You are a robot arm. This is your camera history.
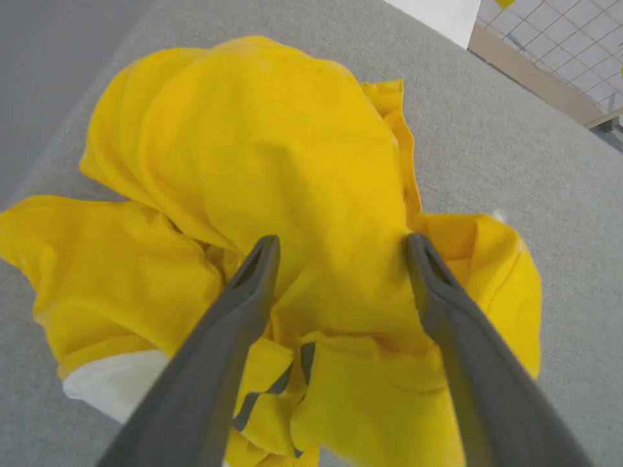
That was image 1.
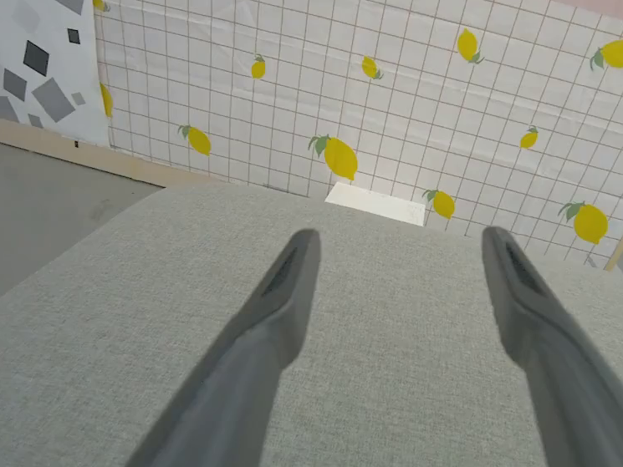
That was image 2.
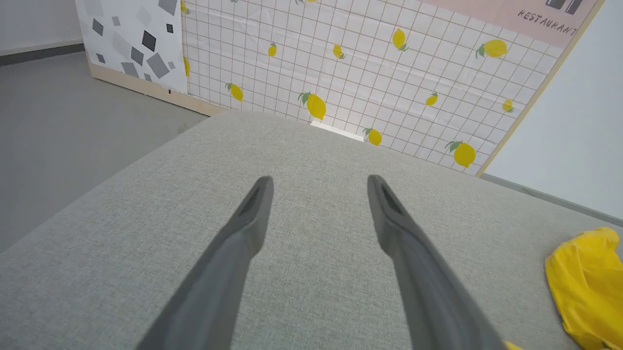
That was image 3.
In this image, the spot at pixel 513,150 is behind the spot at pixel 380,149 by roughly 23 inches.
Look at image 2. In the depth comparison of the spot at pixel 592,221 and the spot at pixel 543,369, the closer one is the spot at pixel 543,369.
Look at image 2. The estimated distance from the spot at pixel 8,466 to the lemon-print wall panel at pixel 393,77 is 31 inches.
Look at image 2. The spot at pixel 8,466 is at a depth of 8 inches.
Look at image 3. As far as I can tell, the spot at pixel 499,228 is 12 inches from the camera.
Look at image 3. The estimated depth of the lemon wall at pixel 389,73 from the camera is 32 inches.
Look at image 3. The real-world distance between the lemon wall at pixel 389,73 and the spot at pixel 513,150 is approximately 27 inches.
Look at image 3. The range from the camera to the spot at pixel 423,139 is 35 inches.
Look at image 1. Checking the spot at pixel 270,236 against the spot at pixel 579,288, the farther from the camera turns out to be the spot at pixel 579,288.
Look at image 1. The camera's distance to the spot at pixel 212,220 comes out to 5 inches.
